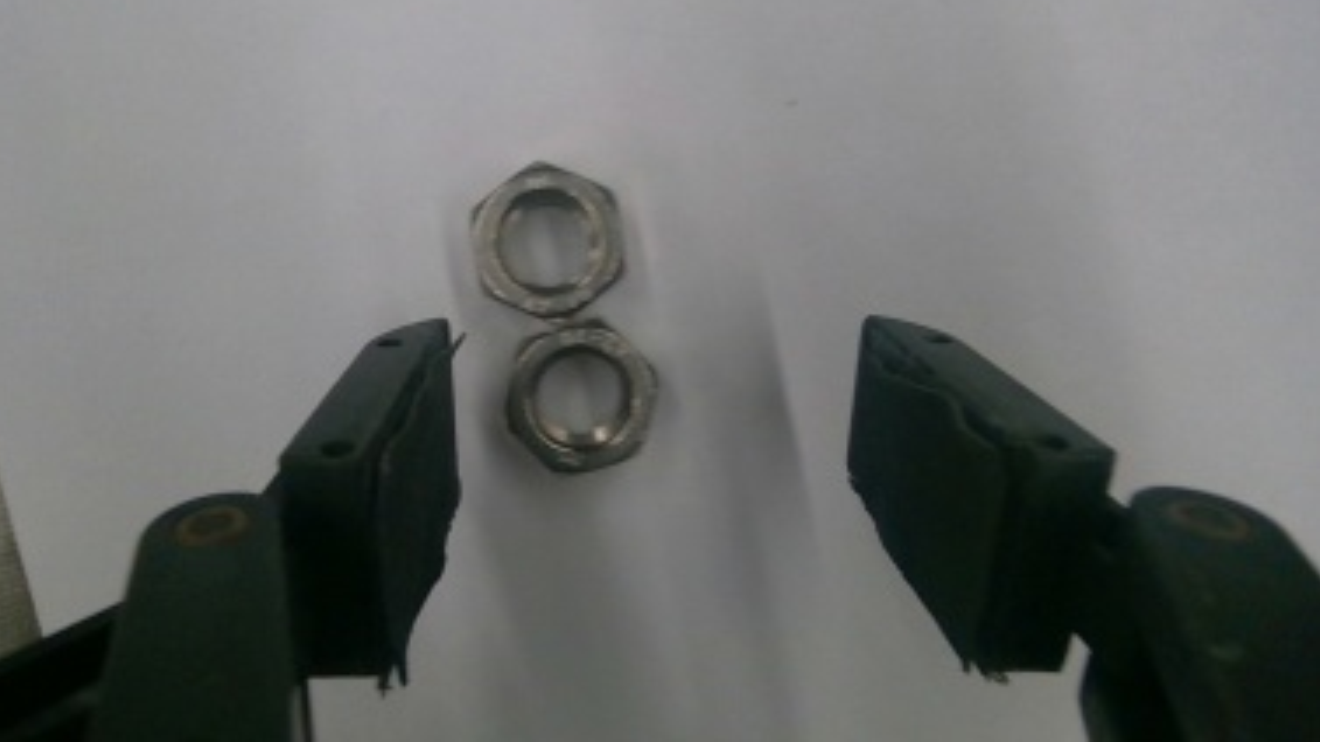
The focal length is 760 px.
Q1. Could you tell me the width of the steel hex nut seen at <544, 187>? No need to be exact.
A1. 2 centimetres

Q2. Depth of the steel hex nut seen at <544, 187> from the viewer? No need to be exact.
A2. 11 centimetres

